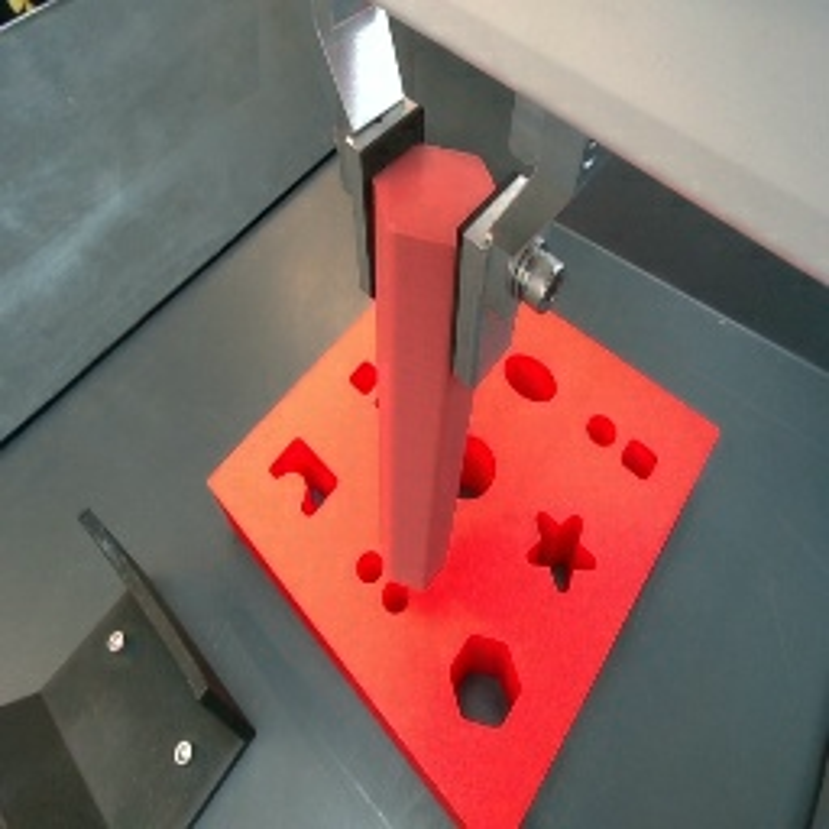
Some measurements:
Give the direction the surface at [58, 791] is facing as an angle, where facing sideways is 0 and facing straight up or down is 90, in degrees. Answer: 42
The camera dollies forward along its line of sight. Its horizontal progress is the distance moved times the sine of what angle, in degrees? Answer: 37
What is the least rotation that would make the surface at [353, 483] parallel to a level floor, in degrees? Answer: 1
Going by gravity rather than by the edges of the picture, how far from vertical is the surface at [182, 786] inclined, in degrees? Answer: 89
